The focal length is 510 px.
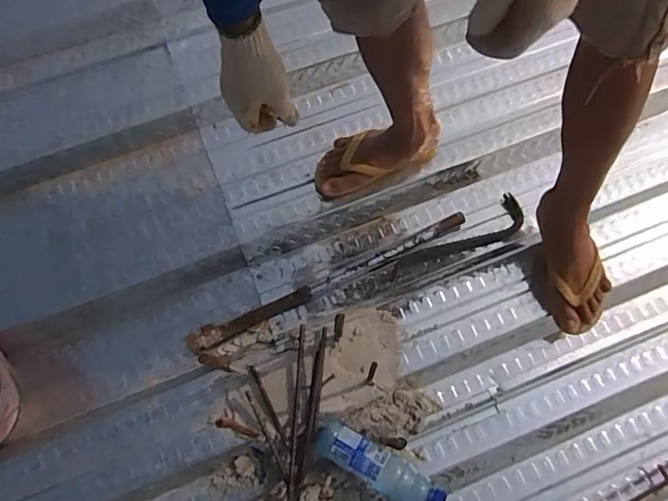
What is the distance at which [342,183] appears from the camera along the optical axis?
949 millimetres

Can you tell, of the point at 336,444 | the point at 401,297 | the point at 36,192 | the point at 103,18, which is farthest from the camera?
the point at 103,18

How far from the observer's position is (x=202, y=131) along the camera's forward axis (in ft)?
3.474

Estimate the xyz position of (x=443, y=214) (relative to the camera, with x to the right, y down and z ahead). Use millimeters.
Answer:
(216, -71, 1007)

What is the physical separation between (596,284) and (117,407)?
84.1 cm

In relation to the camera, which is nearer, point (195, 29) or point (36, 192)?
point (36, 192)

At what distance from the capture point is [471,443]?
0.882 meters

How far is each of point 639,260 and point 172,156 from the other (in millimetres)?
912

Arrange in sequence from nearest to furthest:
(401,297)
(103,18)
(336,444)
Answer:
(336,444)
(401,297)
(103,18)

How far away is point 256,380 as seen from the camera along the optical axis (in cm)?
84.9

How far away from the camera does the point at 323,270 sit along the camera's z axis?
0.958 m

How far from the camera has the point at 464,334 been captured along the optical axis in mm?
883

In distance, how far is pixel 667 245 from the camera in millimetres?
948

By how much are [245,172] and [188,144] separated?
0.136 m

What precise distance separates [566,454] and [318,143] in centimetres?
72.3

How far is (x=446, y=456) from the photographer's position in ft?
2.873

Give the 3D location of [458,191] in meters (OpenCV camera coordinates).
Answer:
(0.248, -0.118, 1.020)

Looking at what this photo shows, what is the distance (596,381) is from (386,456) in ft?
1.348

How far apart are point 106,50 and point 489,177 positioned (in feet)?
2.864

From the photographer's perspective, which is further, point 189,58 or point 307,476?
point 189,58

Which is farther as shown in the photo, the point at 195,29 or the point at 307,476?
the point at 195,29

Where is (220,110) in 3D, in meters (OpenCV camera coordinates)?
(-0.239, -0.295, 1.072)

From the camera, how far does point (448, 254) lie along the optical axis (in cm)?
97.6
